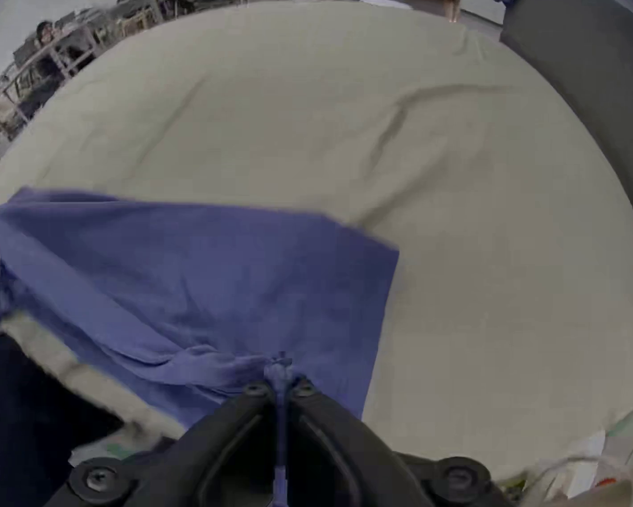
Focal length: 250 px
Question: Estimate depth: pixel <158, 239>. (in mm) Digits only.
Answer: 209

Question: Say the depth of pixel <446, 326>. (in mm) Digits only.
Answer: 190

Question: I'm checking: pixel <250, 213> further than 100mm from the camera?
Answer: Yes

